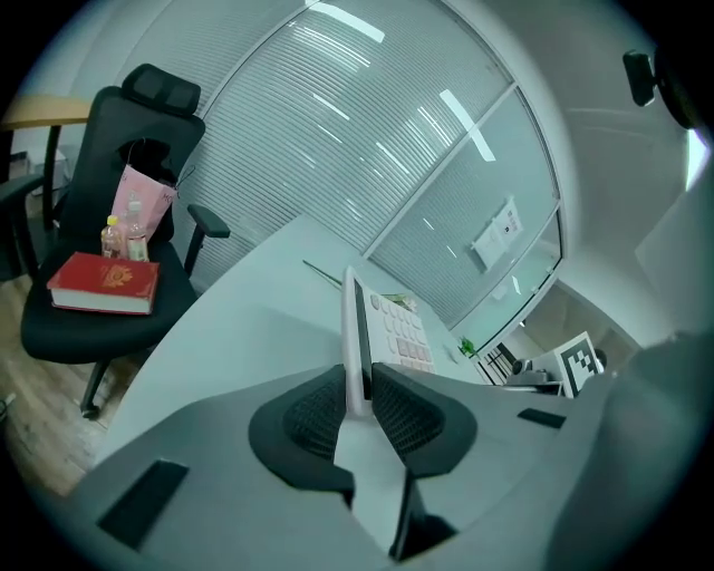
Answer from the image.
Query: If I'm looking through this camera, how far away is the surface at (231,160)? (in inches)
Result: The camera is 22.5 inches from the surface at (231,160).
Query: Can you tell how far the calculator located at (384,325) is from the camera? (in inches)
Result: 5.6 inches, roughly.
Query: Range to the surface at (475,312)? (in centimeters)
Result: 135.3 centimeters.
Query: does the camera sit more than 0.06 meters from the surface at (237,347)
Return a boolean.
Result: true
